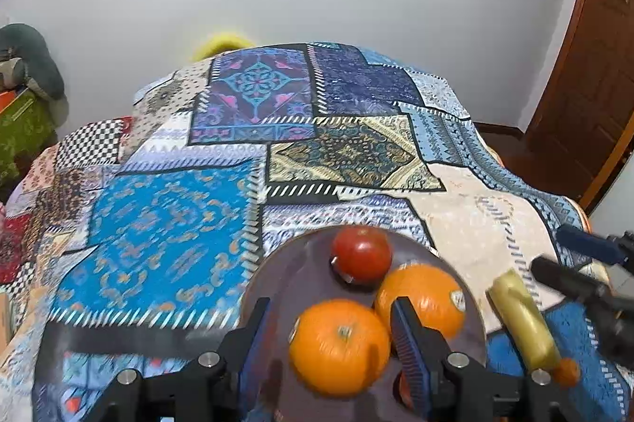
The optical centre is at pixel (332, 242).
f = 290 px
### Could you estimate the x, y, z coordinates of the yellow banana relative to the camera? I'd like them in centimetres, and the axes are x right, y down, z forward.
(17.0, 7.9, 21.4)

